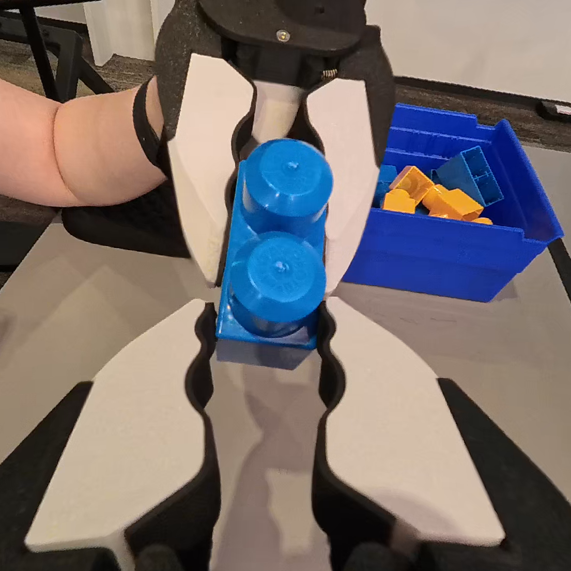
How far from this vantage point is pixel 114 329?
1.217 feet

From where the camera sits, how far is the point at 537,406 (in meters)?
0.37

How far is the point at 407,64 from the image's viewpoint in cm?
270.1

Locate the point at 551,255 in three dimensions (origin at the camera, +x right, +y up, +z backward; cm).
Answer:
(31.8, 3.2, -52.1)

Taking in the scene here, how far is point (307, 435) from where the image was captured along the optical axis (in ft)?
1.05

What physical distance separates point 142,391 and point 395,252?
1.135 ft

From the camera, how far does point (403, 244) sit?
0.39m

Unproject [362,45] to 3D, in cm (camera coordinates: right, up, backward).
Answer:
(3.2, 10.1, -19.3)

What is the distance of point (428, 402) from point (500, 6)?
9.992 ft

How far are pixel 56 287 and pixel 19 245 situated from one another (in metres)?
0.24

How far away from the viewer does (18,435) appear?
0.29 m

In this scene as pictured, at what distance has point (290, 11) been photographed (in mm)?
185

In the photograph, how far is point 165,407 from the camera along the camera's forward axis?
8.3 centimetres

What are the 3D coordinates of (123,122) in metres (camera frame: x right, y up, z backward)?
(-0.140, 0.136, -0.367)

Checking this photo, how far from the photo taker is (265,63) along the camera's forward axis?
187 millimetres

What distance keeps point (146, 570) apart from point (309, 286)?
0.07 m
